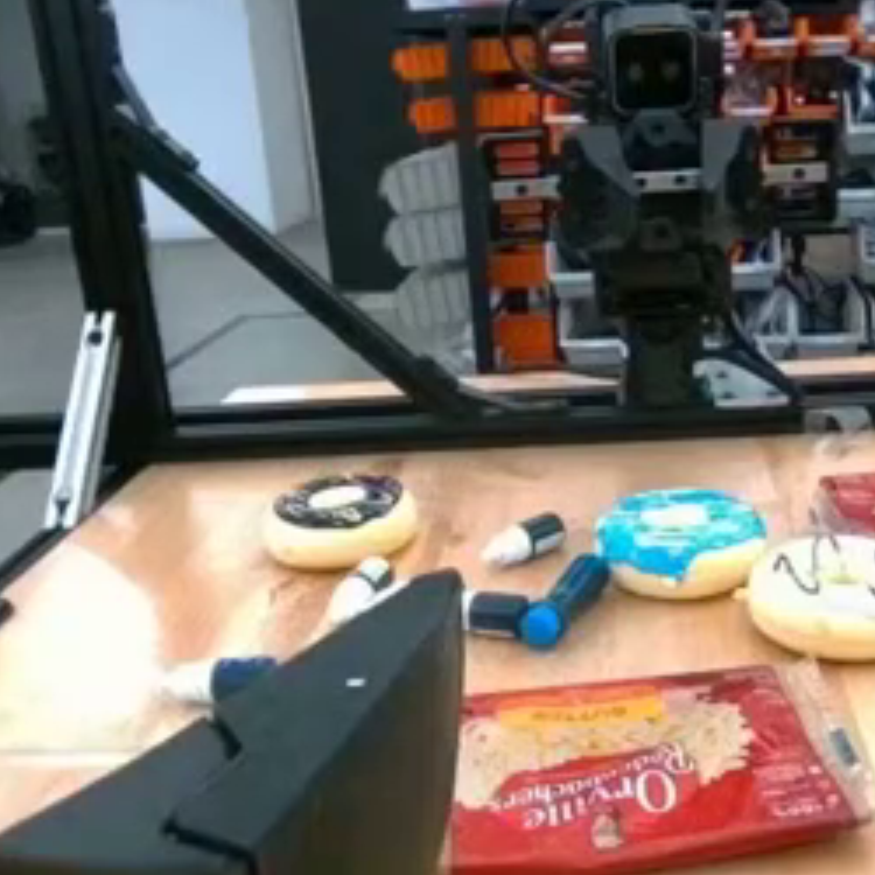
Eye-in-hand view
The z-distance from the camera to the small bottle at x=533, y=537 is 59.1 centimetres.
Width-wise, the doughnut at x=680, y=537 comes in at 7.9 centimetres.
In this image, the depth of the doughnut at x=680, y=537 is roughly 54.2 centimetres.
